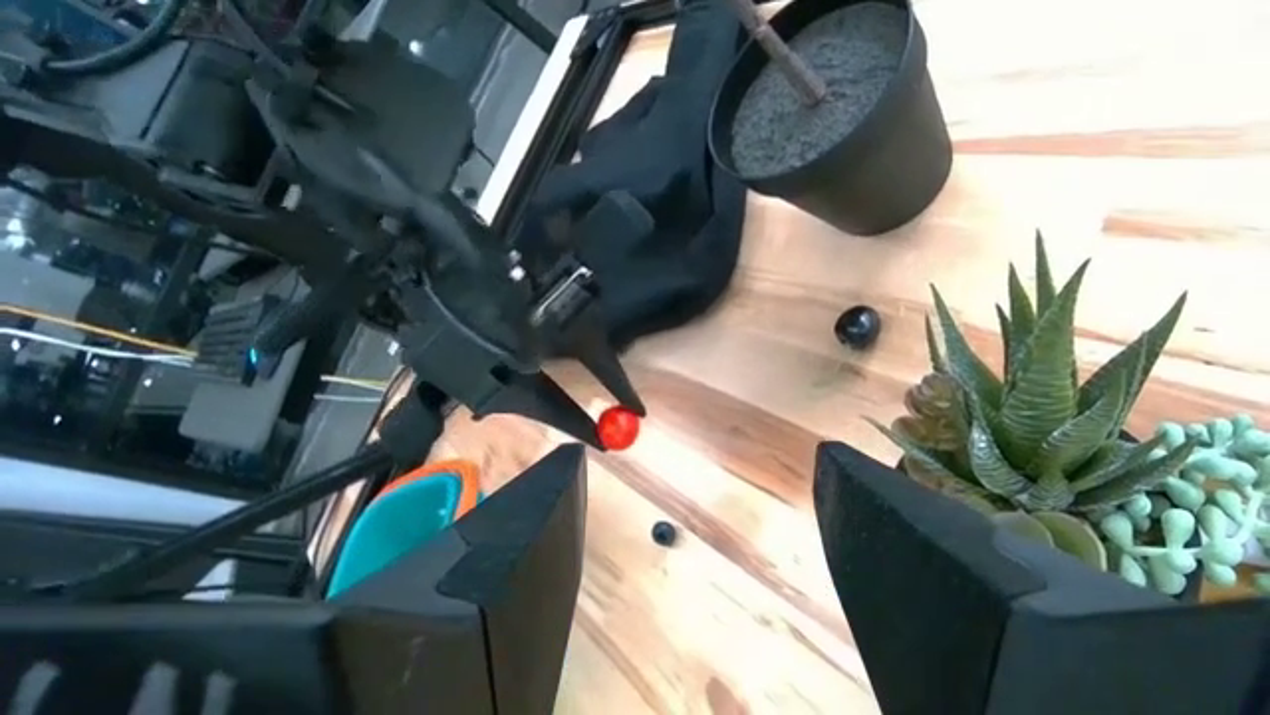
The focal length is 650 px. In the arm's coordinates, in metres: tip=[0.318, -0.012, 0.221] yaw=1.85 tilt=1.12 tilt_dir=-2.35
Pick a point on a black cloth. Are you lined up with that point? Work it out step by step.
Black cloth: pixel (663, 275)
Spot straight below the gripper: (1101, 623)
Offset right in the image ≈ -0.194 m
Offset up in the image ≈ 0.256 m
Image right, in the arm's axes = (cos(yaw), sin(yaw)) = (cos(1.85), sin(1.85)) = (-0.276, 0.961)
Image up, in the arm's axes = (-sin(yaw), cos(yaw)) = (-0.961, -0.276)
Move = offset right × image right + offset up × image up = -0.194 × (-0.276, 0.961) + 0.256 × (-0.961, -0.276) = (-0.192, -0.257) m
New position = tip + move = (0.318, -0.012) + (-0.192, -0.257) = (0.126, -0.269) m
Length of the move = √((-0.192)² + (-0.257)²) = 0.321 m
Lined up (within 0.02 m)? 0.321 ≥ 0.02, so no
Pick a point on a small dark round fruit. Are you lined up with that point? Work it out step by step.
Small dark round fruit: pixel (858, 328)
Spot straight below the gripper: (1101, 623)
Offset right in the image ≈ -0.063 m
Offset up in the image ≈ 0.154 m
Image right, in the arm's axes = (cos(yaw), sin(yaw)) = (cos(1.85), sin(1.85)) = (-0.276, 0.961)
Image up, in the arm's axes = (-sin(yaw), cos(yaw)) = (-0.961, -0.276)
Move = offset right × image right + offset up × image up = -0.063 × (-0.276, 0.961) + 0.154 × (-0.961, -0.276) = (-0.131, -0.103) m
New position = tip + move = (0.318, -0.012) + (-0.131, -0.103) = (0.187, -0.115) m
Length of the move = √((-0.131)² + (-0.103)²) = 0.167 m
Lined up (within 0.02 m)? 0.167 ≥ 0.02, so no
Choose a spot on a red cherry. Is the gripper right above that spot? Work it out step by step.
Red cherry: pixel (620, 420)
Spot straight below the gripper: (1101, 623)
Offset right in the image ≈ -0.186 m
Offset up in the image ≈ 0.121 m
Image right, in the arm's axes = (cos(yaw), sin(yaw)) = (cos(1.85), sin(1.85)) = (-0.276, 0.961)
Image up, in the arm's axes = (-sin(yaw), cos(yaw)) = (-0.961, -0.276)
Move = offset right × image right + offset up × image up = -0.186 × (-0.276, 0.961) + 0.121 × (-0.961, -0.276) = (-0.065, -0.212) m
New position = tip + move = (0.318, -0.012) + (-0.065, -0.212) = (0.253, -0.224) m
Length of the move = √((-0.065)² + (-0.212)²) = 0.222 m
Lined up (within 0.02 m)? 0.222 ≥ 0.02, so no
